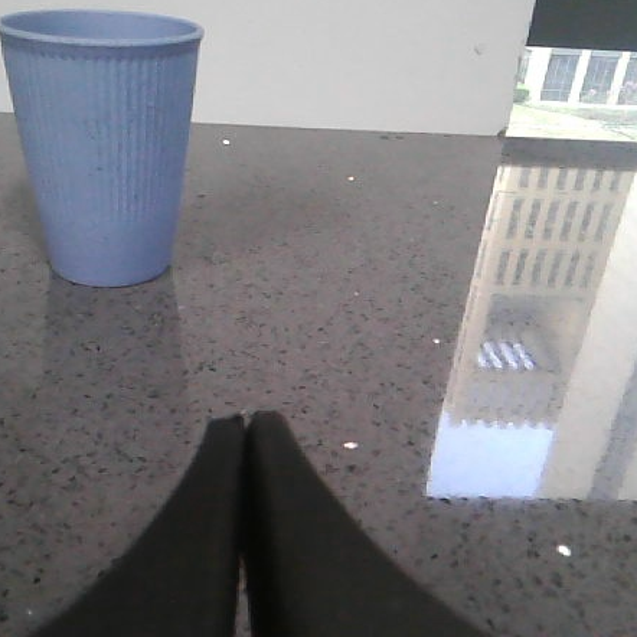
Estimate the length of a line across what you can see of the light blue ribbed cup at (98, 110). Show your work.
Real size ≈ 12.6 cm
Edge pixels: (98, 10), (98, 286)
Size in pixels = 286 - 10 = 276 px
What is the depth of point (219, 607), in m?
0.06
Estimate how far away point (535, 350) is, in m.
0.29
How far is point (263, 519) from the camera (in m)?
0.08
